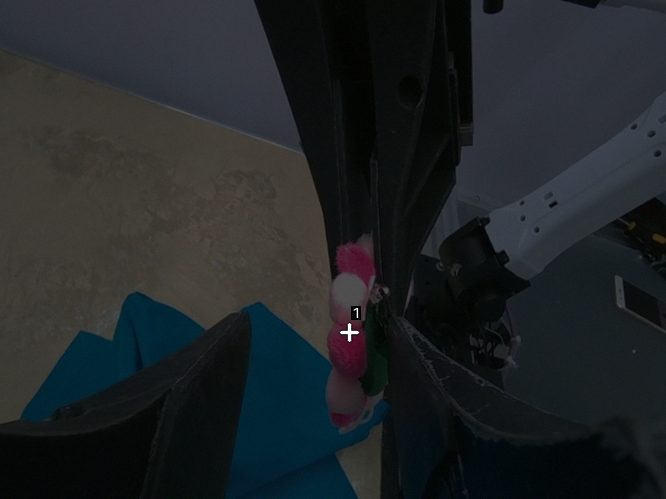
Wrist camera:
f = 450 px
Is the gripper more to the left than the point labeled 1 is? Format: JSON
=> {"estimate": true}
